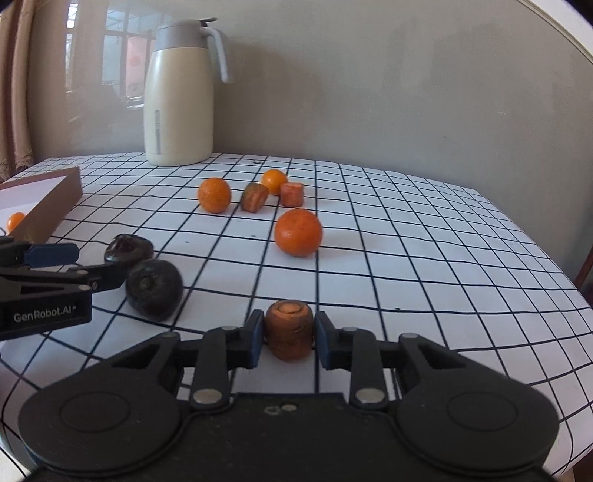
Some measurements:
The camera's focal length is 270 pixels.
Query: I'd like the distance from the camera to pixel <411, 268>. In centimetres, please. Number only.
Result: 25.0
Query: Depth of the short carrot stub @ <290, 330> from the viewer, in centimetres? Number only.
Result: 13.1
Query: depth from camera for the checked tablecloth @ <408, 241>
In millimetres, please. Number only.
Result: 296
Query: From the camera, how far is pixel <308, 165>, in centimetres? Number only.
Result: 50.5
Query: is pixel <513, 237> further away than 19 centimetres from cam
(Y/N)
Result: Y
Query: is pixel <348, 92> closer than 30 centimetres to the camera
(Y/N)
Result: N
